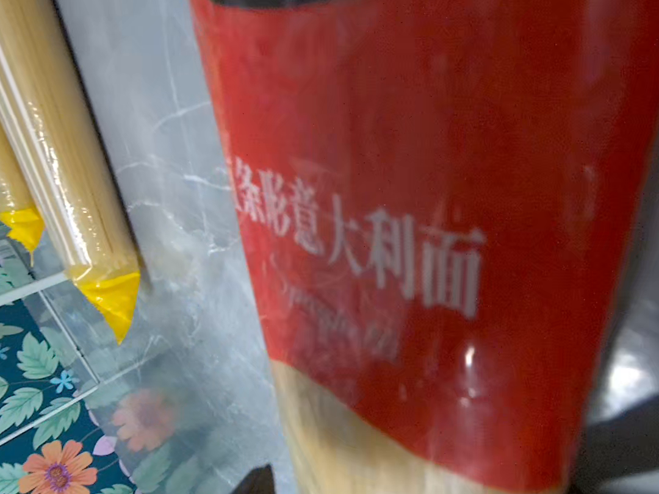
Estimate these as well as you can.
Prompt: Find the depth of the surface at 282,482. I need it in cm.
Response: 21.6

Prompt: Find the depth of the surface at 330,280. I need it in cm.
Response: 6.8

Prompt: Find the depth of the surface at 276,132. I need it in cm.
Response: 6.5

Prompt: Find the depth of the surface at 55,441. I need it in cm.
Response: 75.7

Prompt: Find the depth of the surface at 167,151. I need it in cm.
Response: 16.6

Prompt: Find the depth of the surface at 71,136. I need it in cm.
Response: 19.8

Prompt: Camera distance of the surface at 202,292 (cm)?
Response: 19.3

